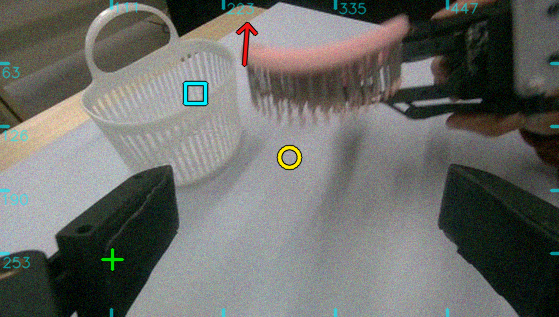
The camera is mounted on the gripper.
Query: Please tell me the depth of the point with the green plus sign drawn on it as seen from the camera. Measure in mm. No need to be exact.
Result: 61
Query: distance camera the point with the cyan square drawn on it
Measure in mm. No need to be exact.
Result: 331
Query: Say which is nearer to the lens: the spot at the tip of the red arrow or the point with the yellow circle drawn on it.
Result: point with the yellow circle drawn on it
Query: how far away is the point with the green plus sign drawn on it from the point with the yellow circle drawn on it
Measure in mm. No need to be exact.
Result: 259
